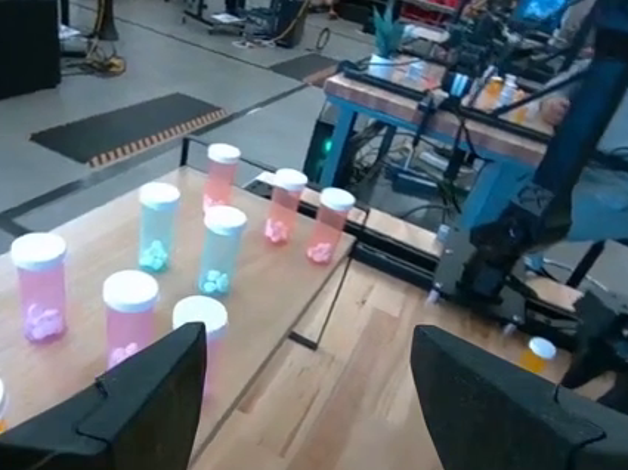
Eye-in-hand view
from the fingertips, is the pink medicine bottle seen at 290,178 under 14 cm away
no
